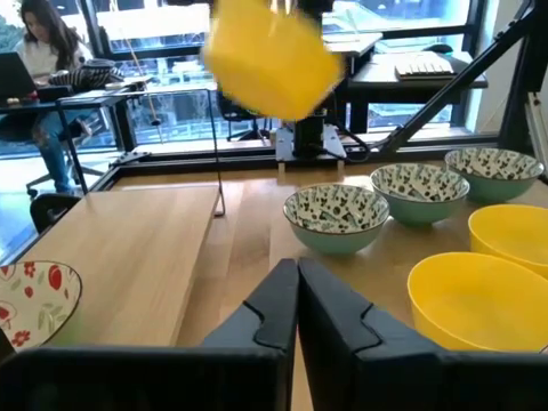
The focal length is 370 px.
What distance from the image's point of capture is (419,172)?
537 mm

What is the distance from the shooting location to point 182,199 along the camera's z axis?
1.631ft

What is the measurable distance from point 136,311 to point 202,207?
18.8 cm

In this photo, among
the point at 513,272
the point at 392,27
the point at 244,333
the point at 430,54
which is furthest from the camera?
the point at 392,27

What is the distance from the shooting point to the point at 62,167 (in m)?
2.227

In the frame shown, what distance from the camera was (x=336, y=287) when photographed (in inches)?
3.26

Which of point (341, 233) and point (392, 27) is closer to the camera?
point (341, 233)

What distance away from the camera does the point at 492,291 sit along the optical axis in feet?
1.115

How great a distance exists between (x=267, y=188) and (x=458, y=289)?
342 mm

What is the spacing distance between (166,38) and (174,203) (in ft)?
9.144

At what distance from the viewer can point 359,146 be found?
70.5 cm

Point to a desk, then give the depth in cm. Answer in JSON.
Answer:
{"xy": [17, 105], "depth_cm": 174.8}

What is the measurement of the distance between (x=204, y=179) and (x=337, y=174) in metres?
0.234

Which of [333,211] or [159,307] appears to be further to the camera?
[333,211]

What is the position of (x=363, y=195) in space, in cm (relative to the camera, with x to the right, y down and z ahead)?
(11.4, -1.2, 47.4)

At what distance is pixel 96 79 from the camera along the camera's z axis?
1998mm

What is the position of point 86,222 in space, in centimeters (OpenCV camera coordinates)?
(-23.6, 2.1, 45.5)

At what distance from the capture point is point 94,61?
207.9 cm
